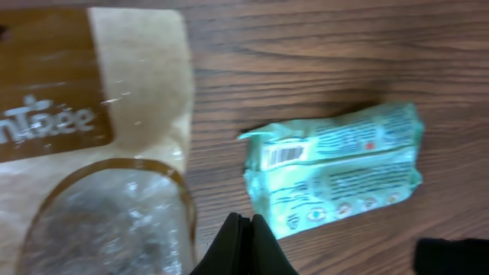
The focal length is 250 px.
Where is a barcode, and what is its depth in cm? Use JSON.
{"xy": [279, 155], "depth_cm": 14.9}
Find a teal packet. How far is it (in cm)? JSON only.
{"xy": [330, 170], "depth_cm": 16.0}
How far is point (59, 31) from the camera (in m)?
0.109
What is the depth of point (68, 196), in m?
0.115
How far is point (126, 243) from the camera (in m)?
0.127
